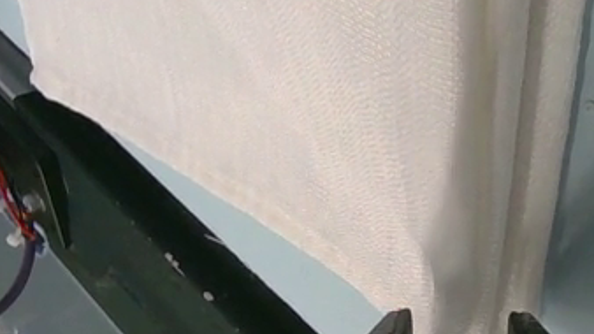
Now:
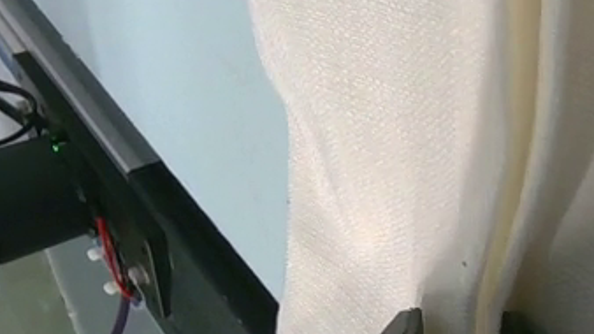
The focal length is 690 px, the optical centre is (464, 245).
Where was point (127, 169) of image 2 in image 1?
[12, 96]
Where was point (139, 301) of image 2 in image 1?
[43, 244]
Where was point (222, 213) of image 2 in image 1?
[104, 107]
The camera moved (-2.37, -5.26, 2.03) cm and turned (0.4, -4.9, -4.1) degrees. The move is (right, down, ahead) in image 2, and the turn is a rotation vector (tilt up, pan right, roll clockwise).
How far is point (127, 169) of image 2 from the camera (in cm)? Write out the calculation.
Match in image 1: (12, 96)
Lens distortion: too large to triangulate
Depth by eye ≈ 34.6 cm
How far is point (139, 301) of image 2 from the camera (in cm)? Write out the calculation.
Match in image 1: (43, 244)
Lens distortion: small
Corrected for the turn = (43, 244) rotated by (-0.4, 4.9, 4.1) degrees = (121, 222)
Parallax in y = 222 - 301 = -79 px
Pixels from centre = 222 - 245 = -23 px
Depth = (focal length * move down - pixels from centre * move ahead) / parallax = (690 * (-5.26) - (-23) * 2.03) / (-79) = (-3629.4 - (-46.69)) / (-79) = -3582.71 / (-79) = 45.4 cm
